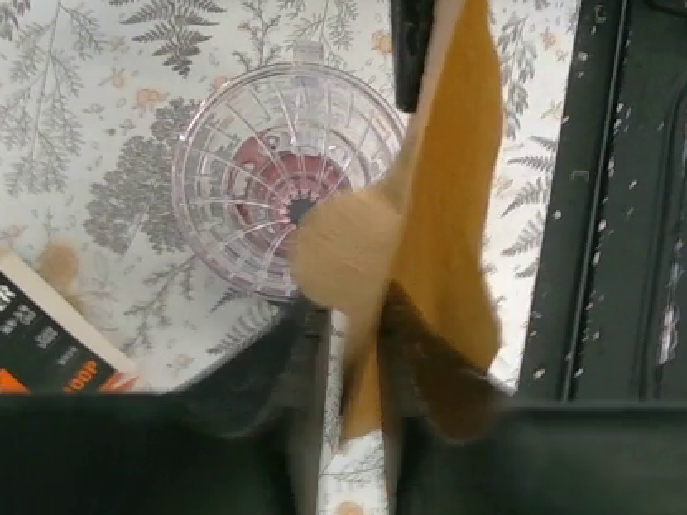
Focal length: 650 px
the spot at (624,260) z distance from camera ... 0.491 m
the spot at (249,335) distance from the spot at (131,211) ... 0.128 m
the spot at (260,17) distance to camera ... 0.508 m
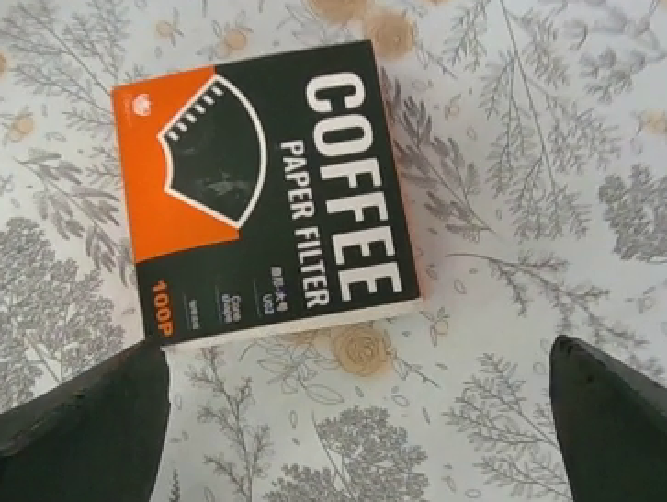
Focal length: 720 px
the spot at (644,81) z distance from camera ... 0.390 m
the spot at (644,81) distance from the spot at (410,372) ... 0.205 m
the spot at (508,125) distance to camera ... 0.393 m
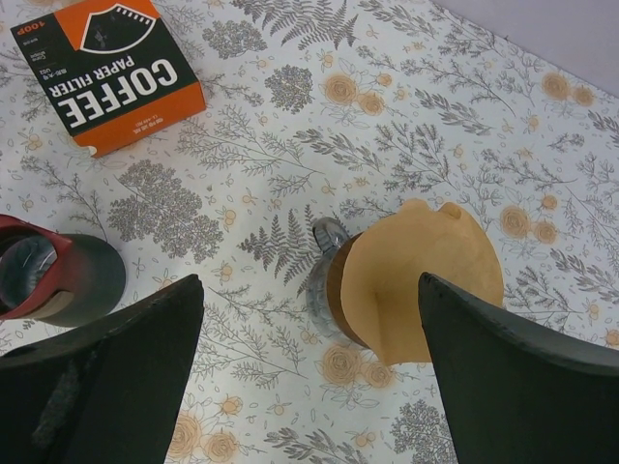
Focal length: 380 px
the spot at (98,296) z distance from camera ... 0.339 m
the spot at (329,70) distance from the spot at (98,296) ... 0.354 m
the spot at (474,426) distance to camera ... 0.099 m
